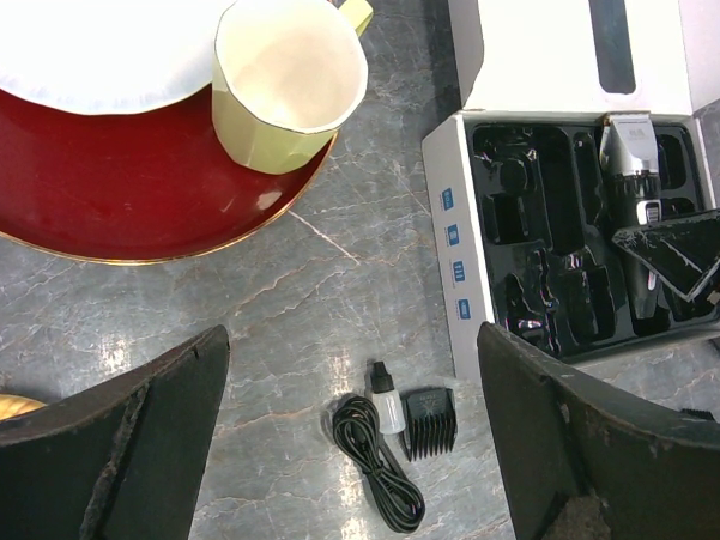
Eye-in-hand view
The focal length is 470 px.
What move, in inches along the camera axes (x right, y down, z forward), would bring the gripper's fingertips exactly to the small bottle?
(0.9, 2.9, 8.1)
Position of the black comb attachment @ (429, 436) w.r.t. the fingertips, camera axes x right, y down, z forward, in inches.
(2.3, 4.2, 8.7)
